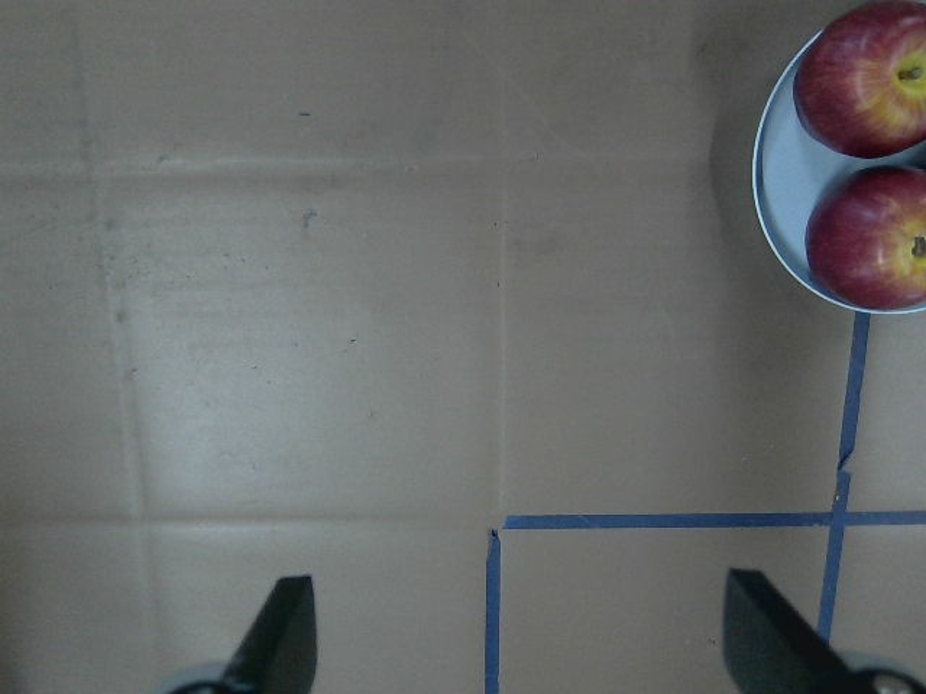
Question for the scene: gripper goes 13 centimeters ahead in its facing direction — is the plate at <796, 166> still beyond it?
yes
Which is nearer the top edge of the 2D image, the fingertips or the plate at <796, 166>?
The plate at <796, 166> is closer to the top edge than the fingertips.
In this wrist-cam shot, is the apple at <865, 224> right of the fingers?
yes
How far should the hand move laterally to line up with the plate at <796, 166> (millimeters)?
Maybe 186 millimeters to the right.
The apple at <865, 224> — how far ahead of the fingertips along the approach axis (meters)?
0.210 meters.
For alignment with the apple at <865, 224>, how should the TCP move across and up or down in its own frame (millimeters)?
It's 200 millimeters to the right and 100 millimeters up.
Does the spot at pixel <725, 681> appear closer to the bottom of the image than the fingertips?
Yes.
